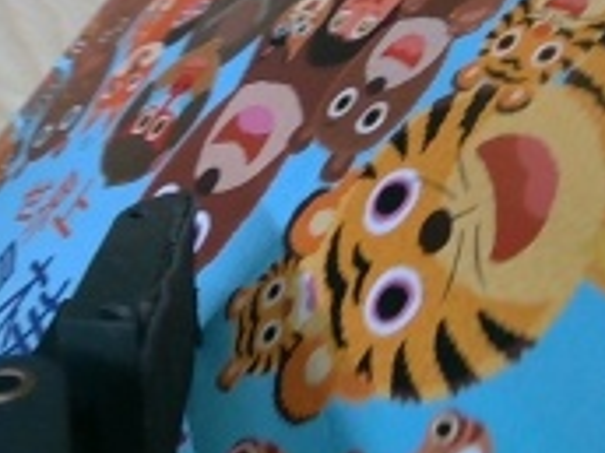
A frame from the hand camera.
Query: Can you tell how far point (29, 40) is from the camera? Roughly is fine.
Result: 30 centimeters, roughly.
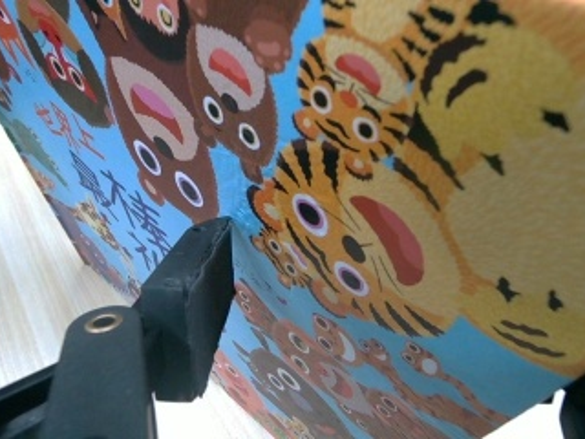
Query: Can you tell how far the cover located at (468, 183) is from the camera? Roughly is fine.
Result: 5 centimeters, roughly.
